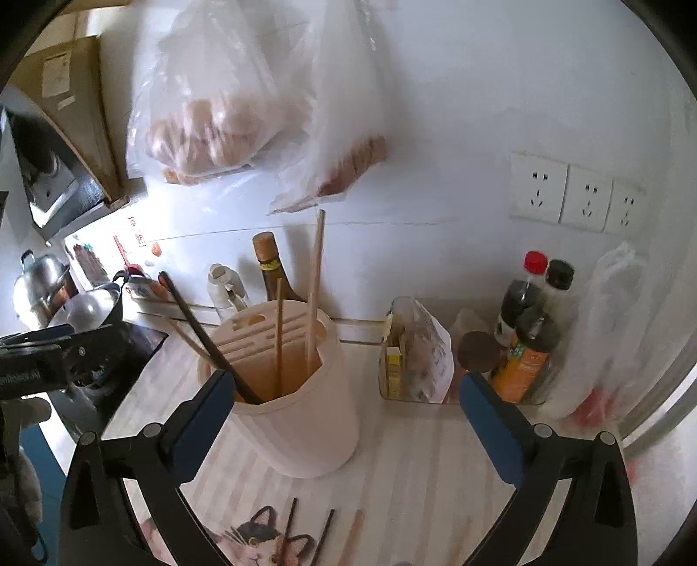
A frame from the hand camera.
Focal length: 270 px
Estimate the camera's range to point (316, 155).
Options: 0.22 m | 0.36 m
Answer: 0.22 m
Estimate the camera's range to the counter at (427, 479).
Options: 0.47 m | 0.29 m | 0.18 m
Answer: 0.29 m
Estimate the camera's range to the holder at (305, 418).
Options: 0.40 m | 0.73 m | 0.22 m
Answer: 0.22 m
Estimate the camera's range to point (261, 106).
Options: 0.21 m | 0.15 m | 0.07 m | 0.10 m
Answer: 0.21 m
Estimate the camera's range to point (512, 99).
Options: 0.14 m | 0.21 m
Answer: 0.21 m
Estimate the camera's range to point (570, 319).
Options: 0.35 m | 0.24 m
Answer: 0.24 m
So how far away from us is point (347, 99) in this picture?
Options: 0.13 m | 0.21 m
Answer: 0.21 m
